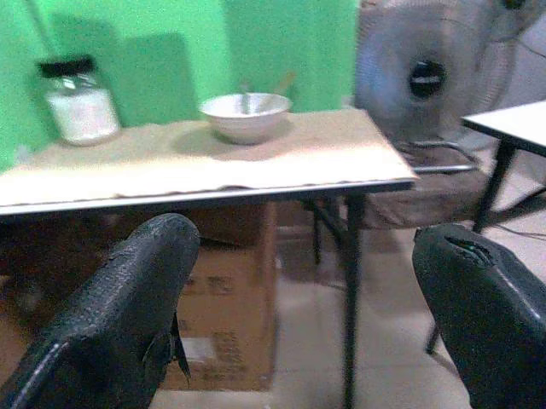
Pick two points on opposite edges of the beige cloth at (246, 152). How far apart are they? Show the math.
Real size ≈ 61.4 cm
Endpoints: (14, 168), (388, 143)
Size in the image = √((388 - 14)² + (168 - 143)²) = 375 px
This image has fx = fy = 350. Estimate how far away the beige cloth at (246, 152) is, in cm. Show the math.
Depth = focal length · real size / size in the image = 350 · 61.4 / 375 = 57.3 cm
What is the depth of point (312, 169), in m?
0.50
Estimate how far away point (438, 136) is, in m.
1.08
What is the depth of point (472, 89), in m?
0.94
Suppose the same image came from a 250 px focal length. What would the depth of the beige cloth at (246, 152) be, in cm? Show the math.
Depth = focal length · real size / size in the image = 250 · 61.4 / 375 = 40.9 cm
